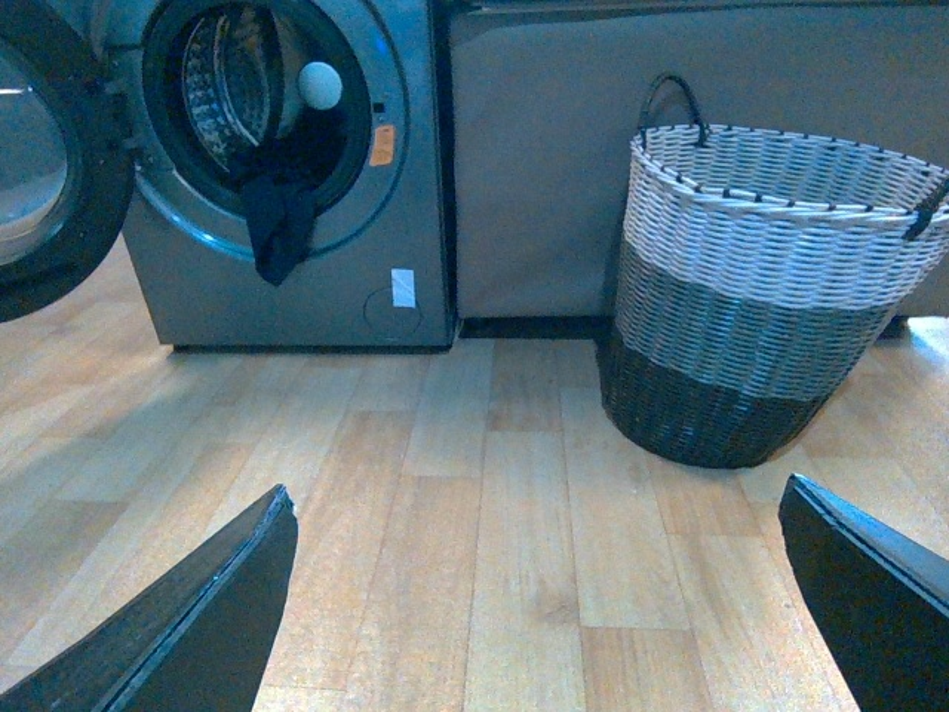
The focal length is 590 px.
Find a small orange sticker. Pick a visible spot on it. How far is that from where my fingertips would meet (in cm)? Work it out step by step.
Where the fingertips would meet: pixel (521, 495), depth ≈ 10.0 cm
Small orange sticker: pixel (383, 144), depth ≈ 99.3 cm
Ahead = object depth - fingertip depth = 99.3 - 10.0 = 89.3 cm
Right of the fingertips ≈ -16.3 cm
Down from the fingertips ≈ -39.1 cm
Straight-line distance = sqrt(ahead^2 + right^2 + down^2) = sqrt(89.3^2 + (-16.3)^2 + (-39.1)^2) = 98.8 cm
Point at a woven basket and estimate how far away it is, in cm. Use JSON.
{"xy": [776, 245], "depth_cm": 73.6}
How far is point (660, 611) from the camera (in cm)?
69.9
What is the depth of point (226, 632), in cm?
8.0
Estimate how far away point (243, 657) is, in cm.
8.5
